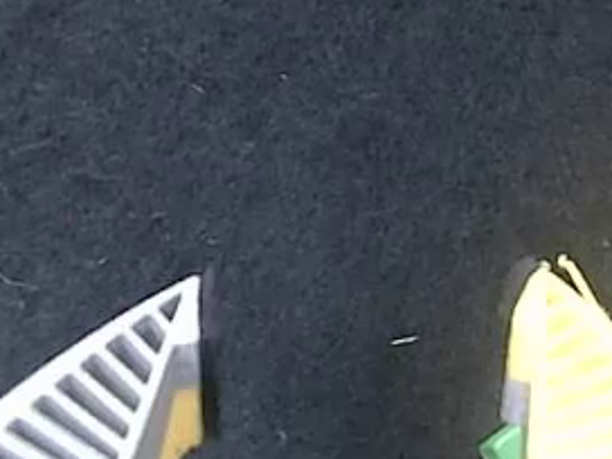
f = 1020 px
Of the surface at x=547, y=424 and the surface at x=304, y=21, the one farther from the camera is the surface at x=304, y=21.
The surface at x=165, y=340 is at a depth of 11.6 cm.
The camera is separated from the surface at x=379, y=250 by 17.7 cm.
